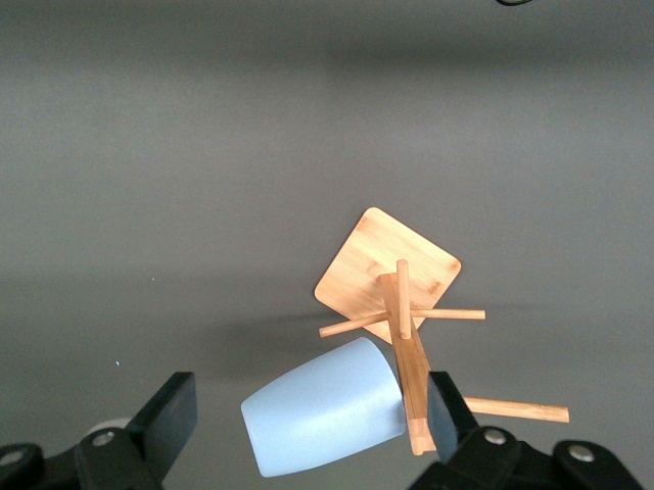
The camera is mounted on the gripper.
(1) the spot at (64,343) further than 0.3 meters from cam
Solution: yes
